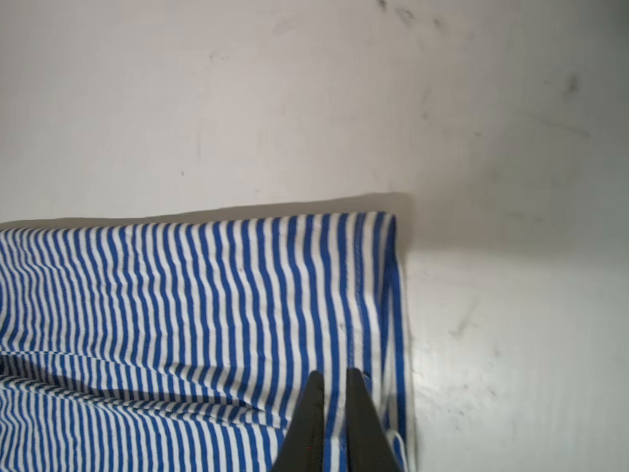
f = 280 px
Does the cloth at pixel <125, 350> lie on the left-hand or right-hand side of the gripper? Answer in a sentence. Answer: To grasp the cloth at pixel <125, 350>, the jaws have to slide left.
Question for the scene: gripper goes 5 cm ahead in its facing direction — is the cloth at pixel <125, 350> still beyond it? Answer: yep
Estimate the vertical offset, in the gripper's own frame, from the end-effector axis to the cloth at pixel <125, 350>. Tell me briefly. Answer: Go 6.7 cm down.
